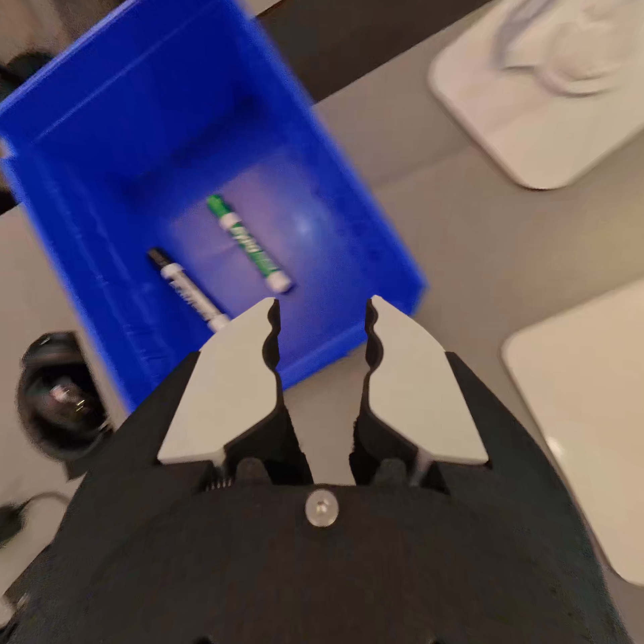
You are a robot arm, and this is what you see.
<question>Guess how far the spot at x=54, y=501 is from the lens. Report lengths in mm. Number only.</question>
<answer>401</answer>
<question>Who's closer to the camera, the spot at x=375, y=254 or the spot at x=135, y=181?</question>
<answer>spot at x=375, y=254</answer>
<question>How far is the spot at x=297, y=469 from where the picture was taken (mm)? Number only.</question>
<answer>270</answer>
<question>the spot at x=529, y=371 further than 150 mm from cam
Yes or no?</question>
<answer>Yes.</answer>
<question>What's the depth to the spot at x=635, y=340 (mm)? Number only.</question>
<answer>234</answer>
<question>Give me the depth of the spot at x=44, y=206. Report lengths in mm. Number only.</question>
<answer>211</answer>
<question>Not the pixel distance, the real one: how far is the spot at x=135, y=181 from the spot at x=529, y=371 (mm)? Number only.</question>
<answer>450</answer>
